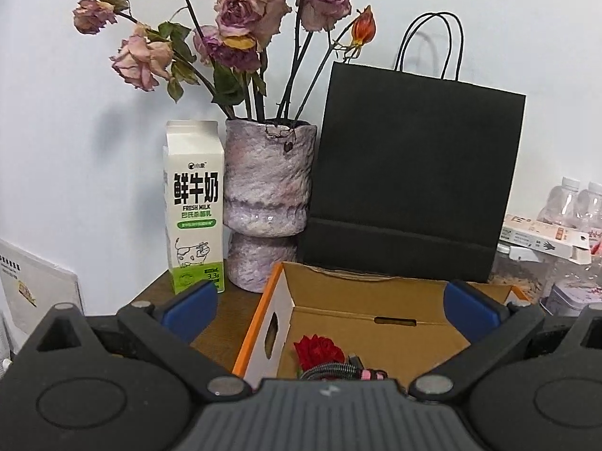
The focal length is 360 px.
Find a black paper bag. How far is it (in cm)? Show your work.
Position in the image: (414, 183)
Opposite edges: (392, 275), (431, 77)
Size in pixels = √((431 − 392)² + (275 − 77)²) = 202 px
Physical size ≈ 25.9 cm
Distance = focal length × physical size / size in pixels = 360 × 25.9 / 202 = 46.2 cm
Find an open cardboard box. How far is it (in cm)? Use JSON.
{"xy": [371, 304], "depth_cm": 45.0}
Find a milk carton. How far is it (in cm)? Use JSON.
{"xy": [195, 211], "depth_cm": 42.5}
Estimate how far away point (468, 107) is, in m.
0.402
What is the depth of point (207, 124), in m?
0.439
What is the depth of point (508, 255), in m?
0.434
